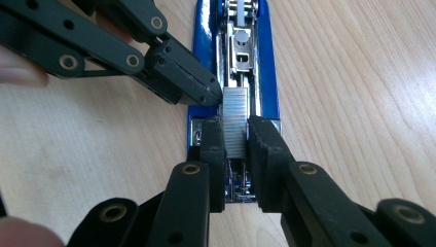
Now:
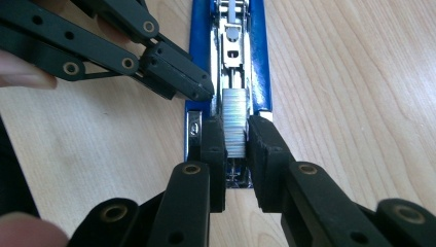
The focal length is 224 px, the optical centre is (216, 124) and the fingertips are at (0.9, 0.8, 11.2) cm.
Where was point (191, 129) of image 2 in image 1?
[196, 138]
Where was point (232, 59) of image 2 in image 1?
[241, 63]
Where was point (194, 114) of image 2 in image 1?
[199, 122]
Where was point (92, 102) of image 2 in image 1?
[84, 108]
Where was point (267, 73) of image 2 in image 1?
[274, 80]
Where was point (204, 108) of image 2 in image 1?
[208, 115]
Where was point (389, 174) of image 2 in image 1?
[397, 185]
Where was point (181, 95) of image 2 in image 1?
[187, 99]
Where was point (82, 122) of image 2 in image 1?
[72, 131]
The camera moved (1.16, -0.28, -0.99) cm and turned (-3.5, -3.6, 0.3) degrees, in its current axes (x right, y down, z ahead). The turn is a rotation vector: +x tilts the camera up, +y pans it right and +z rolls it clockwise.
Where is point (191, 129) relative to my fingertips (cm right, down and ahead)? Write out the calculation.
In image 1: (196, 138)
Lens distortion: small
With the camera's turn undone = (196, 138) rotated by (3.5, 3.6, -0.3) degrees = (210, 124)
Parallax in x = 210 - 191 = 19 px
Pixels from centre = 210 - 216 = -6 px
Depth = (focal length · move right - pixels from centre · move ahead) / parallax = (224 · 1.16 - (-6) · (-0.99)) / 19 = (259.84 - 5.94) / 19 = 253.9 / 19 = 13.4 cm
Right of the camera = (x - centre x) · depth / focal length = (191 - 216) · 13.4 / 224 = -1.5 cm
Down from the camera = (y - centre y) · depth / focal length = (129 - 124) · 13.4 / 224 = 0.3 cm
Offset = (right, down, depth) - fingertips = (-1.5, 0.3, 13.4) - (0.9, 0.8, 11.2) = (-2.4, -0.5, 2.2) cm
Is that point where the fingertips would close? no
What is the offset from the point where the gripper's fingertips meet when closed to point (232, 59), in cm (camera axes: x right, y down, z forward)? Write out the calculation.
In image 1: (241, 63)
Lens distortion: small
With the camera's turn undone = (241, 63) rotated by (3.5, 3.6, -0.3) degrees = (256, 47)
Parallax in x = 256 - 232 = 24 px
Pixels from centre = 256 - 216 = 40 px
Depth = (focal length · move right - pixels from centre · move ahead) / parallax = (224 · 1.16 - 40 · (-0.99)) / 24 = (259.84 - (-39.6)) / 24 = 299.44 / 24 = 12.5 cm
Right of the camera = (x - centre x) · depth / focal length = (232 - 216) · 12.5 / 224 = 0.9 cm
Down from the camera = (y - centre y) · depth / focal length = (59 - 124) · 12.5 / 224 = -3.6 cm
Offset = (right, down, depth) - fingertips = (0.9, -3.6, 12.5) - (0.9, 0.8, 11.2) = (0.0, -4.4, 1.3) cm
Is that point where the fingertips would close? no
